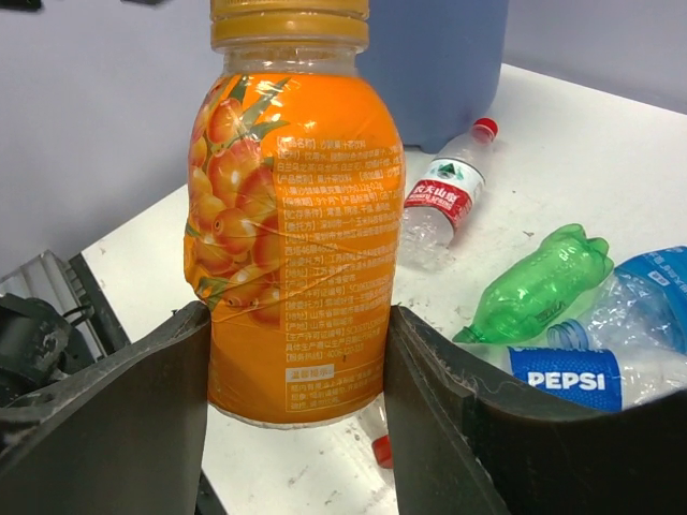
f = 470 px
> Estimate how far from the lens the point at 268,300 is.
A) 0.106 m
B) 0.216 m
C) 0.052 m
A
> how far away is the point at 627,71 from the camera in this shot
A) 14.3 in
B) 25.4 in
B
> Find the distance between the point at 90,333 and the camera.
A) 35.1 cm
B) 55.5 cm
B
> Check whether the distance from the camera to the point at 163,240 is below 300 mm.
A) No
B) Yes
A
